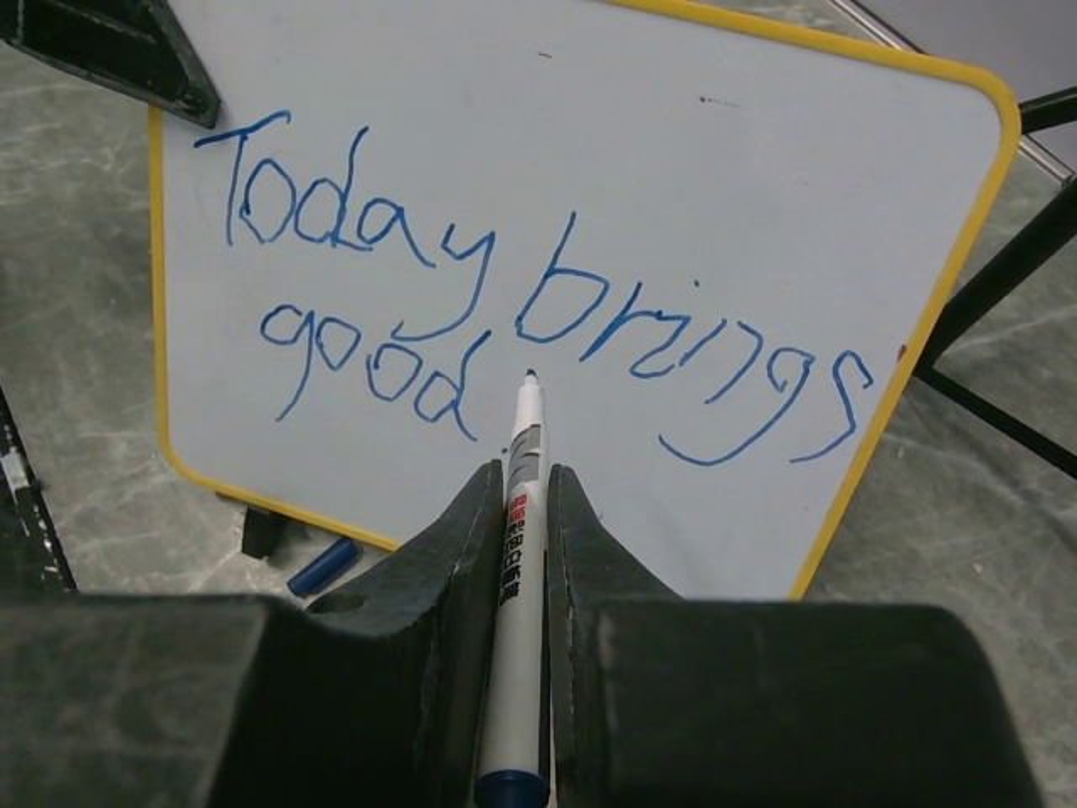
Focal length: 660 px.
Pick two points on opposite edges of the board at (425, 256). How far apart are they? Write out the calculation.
True size ≈ 35.2 cm
Opposite edges: (153, 213), (924, 337)
Size in pixels = √((924 − 153)² + (337 − 213)²) = 781 px
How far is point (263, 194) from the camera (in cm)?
30.2
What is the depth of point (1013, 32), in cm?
50.7
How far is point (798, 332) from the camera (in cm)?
27.2
